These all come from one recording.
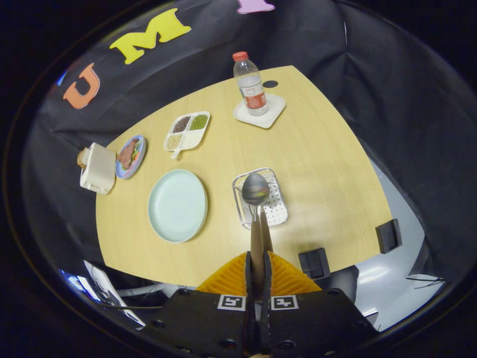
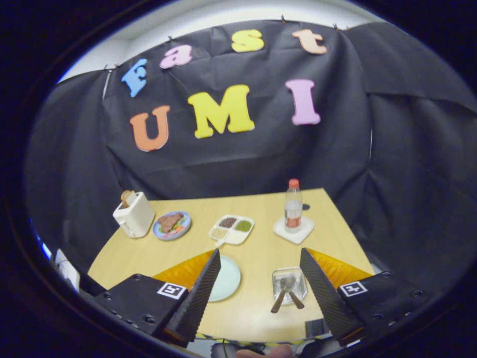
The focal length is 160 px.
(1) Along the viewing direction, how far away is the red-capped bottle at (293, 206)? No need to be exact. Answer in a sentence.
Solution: The camera's distance to the red-capped bottle at (293, 206) comes out to 487 mm.
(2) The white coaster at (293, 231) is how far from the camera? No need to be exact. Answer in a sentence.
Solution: The white coaster at (293, 231) has a depth from the camera of 519 mm.
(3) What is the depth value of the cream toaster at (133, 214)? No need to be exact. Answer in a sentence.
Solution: The cream toaster at (133, 214) has a depth from the camera of 574 mm.
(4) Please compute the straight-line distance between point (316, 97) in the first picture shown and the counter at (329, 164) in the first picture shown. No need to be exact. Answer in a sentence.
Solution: The distance from point (316, 97) in the first picture shown to the counter at (329, 164) in the first picture shown is 282 mm.
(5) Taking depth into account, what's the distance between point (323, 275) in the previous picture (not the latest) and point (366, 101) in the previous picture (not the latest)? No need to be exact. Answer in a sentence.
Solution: Point (323, 275) in the previous picture (not the latest) and point (366, 101) in the previous picture (not the latest) are 922 mm apart.
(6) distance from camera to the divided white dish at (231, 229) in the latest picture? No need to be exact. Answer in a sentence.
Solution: Judging by eye, the divided white dish at (231, 229) in the latest picture is 594 mm from the camera.
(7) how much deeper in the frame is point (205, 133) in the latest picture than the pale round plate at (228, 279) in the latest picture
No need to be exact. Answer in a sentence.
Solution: Behind the pale round plate at (228, 279) in the latest picture, at a greater camera distance, sits point (205, 133) in the latest picture, by 510 mm.
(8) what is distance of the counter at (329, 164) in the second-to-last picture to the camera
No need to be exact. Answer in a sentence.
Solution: The counter at (329, 164) in the second-to-last picture appears at a camera distance of 317 mm.
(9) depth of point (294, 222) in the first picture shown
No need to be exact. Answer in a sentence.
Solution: The camera's distance to point (294, 222) in the first picture shown comes out to 298 mm.
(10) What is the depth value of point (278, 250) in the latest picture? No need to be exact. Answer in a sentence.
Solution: From the lens, point (278, 250) in the latest picture is about 466 mm away.
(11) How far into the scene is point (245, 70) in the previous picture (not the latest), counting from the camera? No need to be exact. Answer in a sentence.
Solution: The depth of point (245, 70) in the previous picture (not the latest) is 282 mm.
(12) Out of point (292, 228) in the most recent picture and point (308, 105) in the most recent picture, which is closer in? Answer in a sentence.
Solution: Of point (308, 105) in the most recent picture and point (292, 228) in the most recent picture, the one nearer the lens is point (292, 228) in the most recent picture.
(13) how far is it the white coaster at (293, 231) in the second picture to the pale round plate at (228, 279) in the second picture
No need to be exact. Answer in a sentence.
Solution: The pale round plate at (228, 279) in the second picture lies at a distance from the white coaster at (293, 231) in the second picture of about 297 mm.
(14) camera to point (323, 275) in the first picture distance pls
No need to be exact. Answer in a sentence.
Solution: The scene depth at point (323, 275) in the first picture is 220 mm.
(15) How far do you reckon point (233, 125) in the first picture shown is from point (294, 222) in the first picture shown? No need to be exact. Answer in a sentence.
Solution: distance from point (233, 125) in the first picture shown to point (294, 222) in the first picture shown is roughly 342 mm
